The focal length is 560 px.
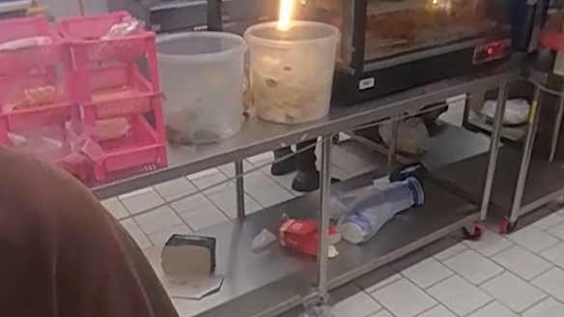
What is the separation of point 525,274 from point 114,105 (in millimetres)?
1742

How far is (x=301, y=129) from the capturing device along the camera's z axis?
1.584 meters

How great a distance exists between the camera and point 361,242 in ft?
7.193

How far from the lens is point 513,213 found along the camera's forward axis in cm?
233.9

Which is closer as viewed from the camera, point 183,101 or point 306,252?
point 183,101

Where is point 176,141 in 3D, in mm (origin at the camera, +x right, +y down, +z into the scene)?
(-297, -47, 1565)

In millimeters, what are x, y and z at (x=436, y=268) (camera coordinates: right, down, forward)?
(649, 462, 2350)

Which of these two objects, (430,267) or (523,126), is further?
(523,126)

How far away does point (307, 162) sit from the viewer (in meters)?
2.715

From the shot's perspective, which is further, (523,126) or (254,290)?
(523,126)

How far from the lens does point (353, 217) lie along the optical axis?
2.276 meters

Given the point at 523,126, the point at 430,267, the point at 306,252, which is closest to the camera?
the point at 306,252

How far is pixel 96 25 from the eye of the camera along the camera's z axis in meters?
1.407

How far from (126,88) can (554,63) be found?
145.4 centimetres

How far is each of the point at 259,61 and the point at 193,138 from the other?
313 mm

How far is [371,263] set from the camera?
204.4cm

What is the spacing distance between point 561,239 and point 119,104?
1.977m

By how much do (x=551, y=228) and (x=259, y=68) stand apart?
1713 mm

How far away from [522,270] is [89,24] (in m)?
1.890

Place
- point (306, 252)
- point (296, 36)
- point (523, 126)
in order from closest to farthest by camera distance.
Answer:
point (296, 36)
point (306, 252)
point (523, 126)

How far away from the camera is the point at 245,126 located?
5.295ft

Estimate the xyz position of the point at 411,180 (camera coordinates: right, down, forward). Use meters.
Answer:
(0.572, 0.096, 2.456)

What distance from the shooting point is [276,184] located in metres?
2.969
